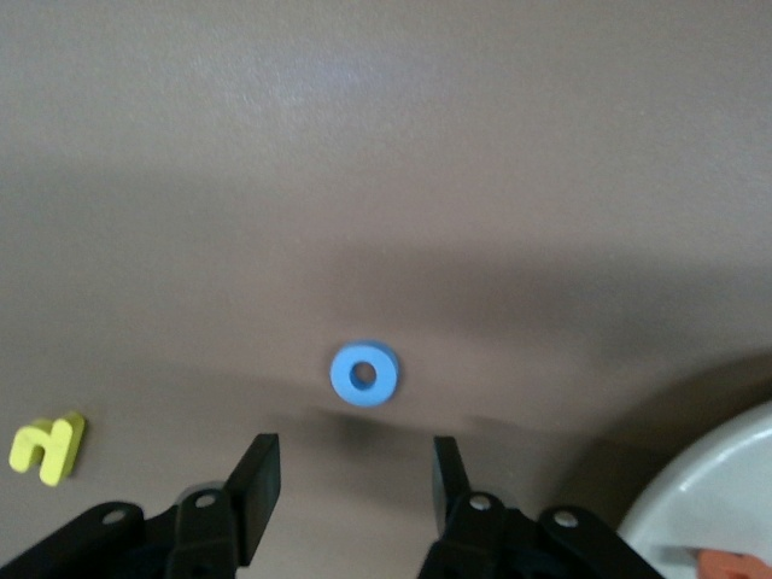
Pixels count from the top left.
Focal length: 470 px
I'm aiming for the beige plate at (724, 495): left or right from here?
right
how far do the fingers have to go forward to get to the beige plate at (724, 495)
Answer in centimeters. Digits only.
0.6
